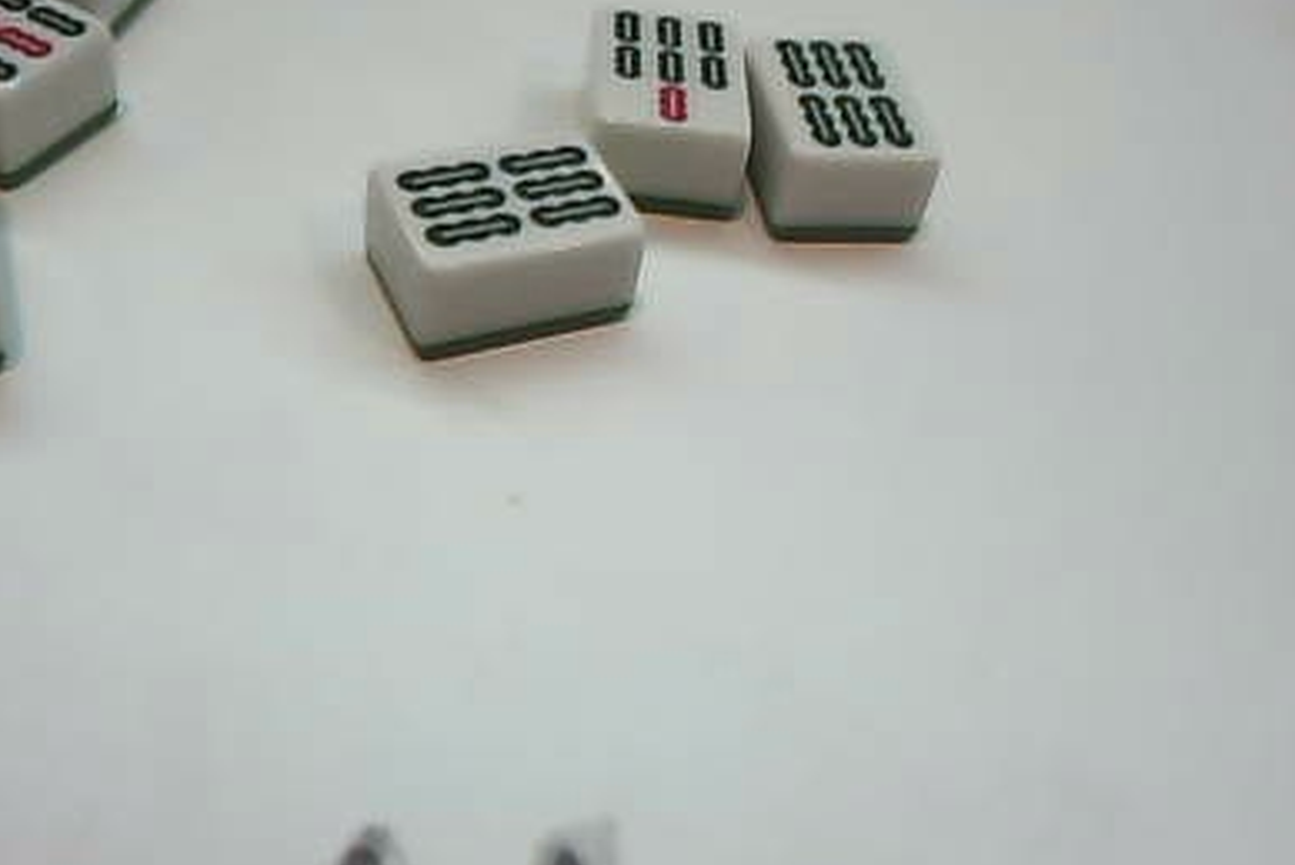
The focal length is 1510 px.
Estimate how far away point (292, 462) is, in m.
0.255
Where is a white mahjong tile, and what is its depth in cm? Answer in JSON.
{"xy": [495, 245], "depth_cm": 26.7}
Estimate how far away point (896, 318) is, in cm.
30.3
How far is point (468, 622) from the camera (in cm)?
23.6
